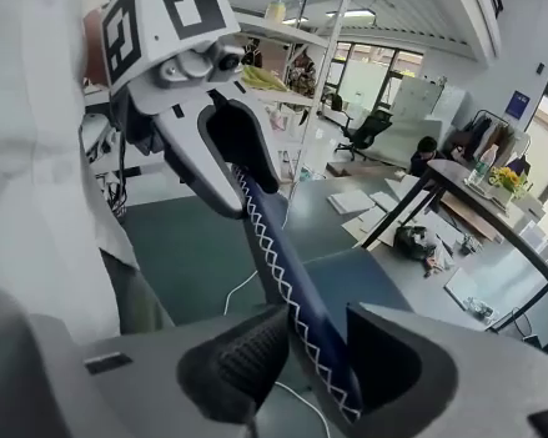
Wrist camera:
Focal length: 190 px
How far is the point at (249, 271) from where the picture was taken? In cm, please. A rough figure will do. About 104 cm
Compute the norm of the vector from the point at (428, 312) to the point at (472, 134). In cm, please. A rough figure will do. About 321 cm
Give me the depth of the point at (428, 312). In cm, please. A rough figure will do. About 88 cm
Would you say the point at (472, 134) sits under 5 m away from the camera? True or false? True
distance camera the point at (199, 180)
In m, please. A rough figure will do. About 0.14 m
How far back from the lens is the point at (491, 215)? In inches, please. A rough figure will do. About 17 in
